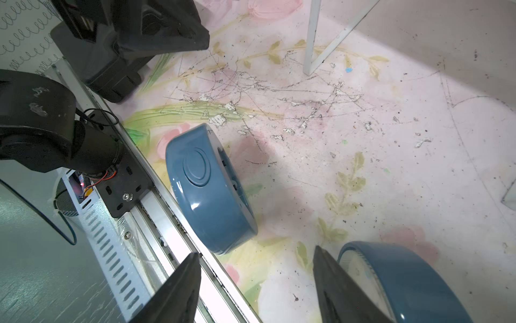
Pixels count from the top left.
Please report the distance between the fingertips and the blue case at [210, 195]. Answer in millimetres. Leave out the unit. 58
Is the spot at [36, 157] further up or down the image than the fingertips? up
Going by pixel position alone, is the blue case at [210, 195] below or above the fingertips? above
